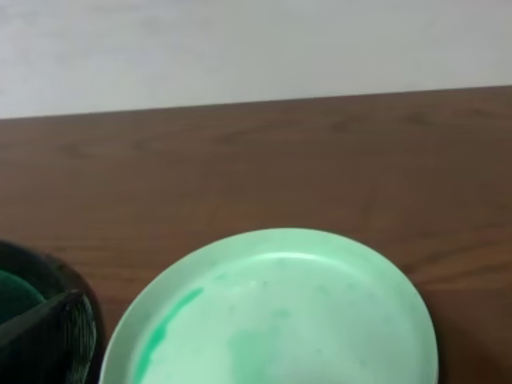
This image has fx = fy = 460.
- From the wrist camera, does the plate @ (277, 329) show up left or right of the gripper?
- Left.
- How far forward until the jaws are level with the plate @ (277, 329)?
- 0.150m.
